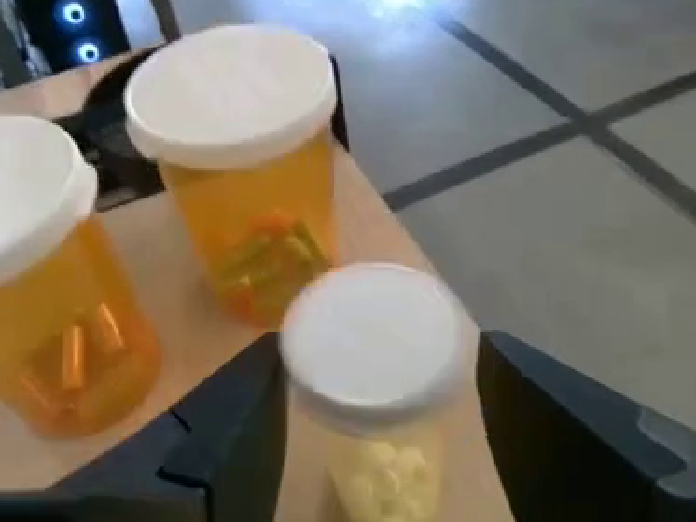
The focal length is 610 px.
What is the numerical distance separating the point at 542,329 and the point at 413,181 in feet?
1.882

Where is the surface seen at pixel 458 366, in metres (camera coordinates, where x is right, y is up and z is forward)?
(0.017, -0.016, 0.093)

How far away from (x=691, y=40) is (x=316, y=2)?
139.5cm

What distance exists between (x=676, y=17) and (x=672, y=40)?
17.0 cm

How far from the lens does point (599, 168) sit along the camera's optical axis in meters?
1.669

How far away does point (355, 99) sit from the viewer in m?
1.991

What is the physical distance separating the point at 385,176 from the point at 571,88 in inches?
28.08

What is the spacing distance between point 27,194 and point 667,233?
1607 millimetres

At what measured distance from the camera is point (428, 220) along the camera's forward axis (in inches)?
62.37

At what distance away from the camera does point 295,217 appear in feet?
0.488

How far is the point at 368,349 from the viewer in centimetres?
9.4

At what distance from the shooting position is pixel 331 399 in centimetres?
9.0

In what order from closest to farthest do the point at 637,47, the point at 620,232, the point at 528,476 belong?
the point at 528,476, the point at 620,232, the point at 637,47

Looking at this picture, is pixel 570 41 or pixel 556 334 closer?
pixel 556 334

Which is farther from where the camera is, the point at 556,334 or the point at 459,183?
the point at 459,183

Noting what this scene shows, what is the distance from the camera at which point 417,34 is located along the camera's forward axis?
7.345 feet

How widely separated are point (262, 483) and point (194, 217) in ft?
0.252

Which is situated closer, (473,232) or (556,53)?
(473,232)

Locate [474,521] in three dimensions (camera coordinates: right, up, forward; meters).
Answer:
(0.028, -0.057, 0.134)

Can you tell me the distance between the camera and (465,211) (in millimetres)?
1600

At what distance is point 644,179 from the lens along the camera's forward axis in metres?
1.625

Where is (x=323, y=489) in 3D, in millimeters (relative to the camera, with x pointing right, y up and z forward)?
(-6, -53, 141)

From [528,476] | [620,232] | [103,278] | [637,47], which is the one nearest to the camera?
[528,476]
